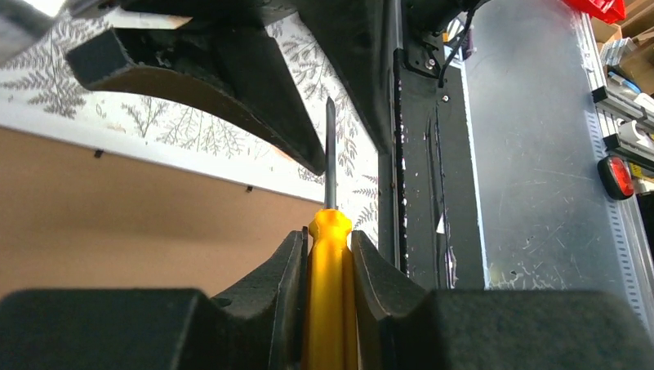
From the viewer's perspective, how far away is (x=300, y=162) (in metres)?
0.174

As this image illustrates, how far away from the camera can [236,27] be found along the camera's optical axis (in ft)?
0.478

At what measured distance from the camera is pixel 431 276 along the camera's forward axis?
402 mm

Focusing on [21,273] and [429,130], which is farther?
[429,130]

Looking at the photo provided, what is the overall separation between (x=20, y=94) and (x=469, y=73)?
54.6 cm

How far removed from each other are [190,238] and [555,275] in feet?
1.655

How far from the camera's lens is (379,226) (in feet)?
1.287

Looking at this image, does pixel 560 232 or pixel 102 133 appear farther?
pixel 560 232

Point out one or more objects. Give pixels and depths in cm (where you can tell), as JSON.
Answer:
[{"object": "yellow handle", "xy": [329, 300], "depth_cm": 11.0}, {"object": "metal shaft", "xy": [330, 153]}]

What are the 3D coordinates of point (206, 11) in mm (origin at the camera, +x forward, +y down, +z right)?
(120, -59, -41)

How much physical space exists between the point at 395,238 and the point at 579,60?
26.56 inches

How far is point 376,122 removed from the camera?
151 millimetres

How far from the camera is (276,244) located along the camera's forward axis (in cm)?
31.2

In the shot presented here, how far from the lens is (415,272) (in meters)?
0.395

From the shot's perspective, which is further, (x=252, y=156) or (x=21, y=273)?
(x=252, y=156)

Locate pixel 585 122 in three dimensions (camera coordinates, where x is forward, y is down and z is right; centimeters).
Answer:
(68.0, -12.5, 51.5)

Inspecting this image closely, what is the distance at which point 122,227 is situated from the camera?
26.4 cm

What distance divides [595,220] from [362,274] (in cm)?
67.8
